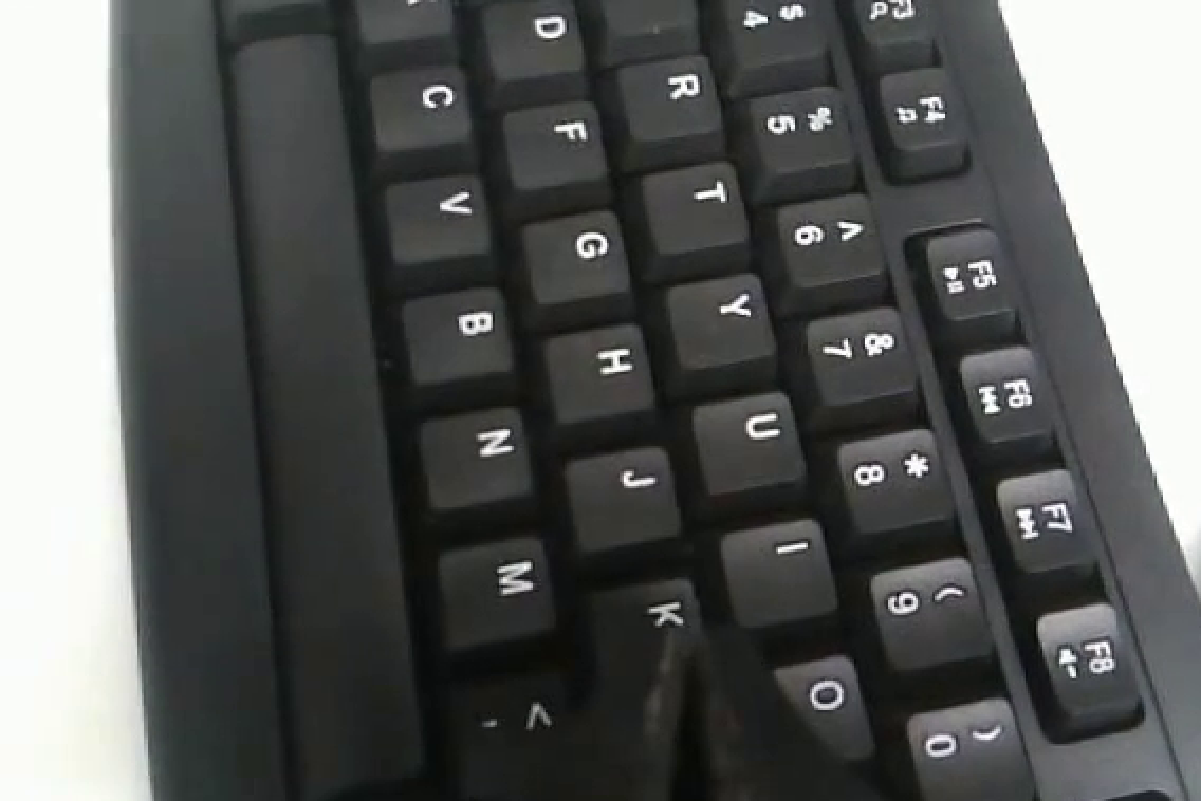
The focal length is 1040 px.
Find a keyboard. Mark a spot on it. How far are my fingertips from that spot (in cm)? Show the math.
Where the fingertips would meet: pixel (688, 757), depth: about 12.0 cm
Keyboard: pixel (569, 254), depth: about 15.7 cm
Ahead = object depth - fingertip depth = 15.7 - 12.0 = 3.7 cm
Right of the fingertips: about -1.7 cm
Down from the fingertips: about -6.5 cm
Total distance = sqrt(ahead^2 + right^2 + down^2) = sqrt(3.7^2 + (-1.7)^2 + (-6.5)^2) = 7.7 cm
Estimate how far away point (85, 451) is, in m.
0.16
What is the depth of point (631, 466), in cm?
14.8
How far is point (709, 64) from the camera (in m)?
0.17
